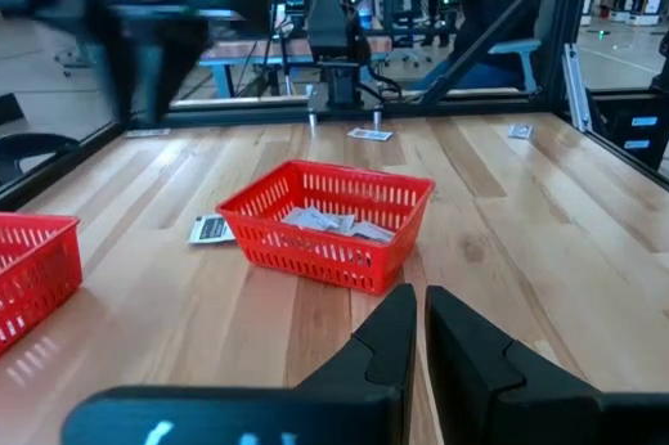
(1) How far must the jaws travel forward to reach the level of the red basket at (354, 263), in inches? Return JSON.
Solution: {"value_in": 7.3}
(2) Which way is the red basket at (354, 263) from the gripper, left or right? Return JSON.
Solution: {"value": "left"}
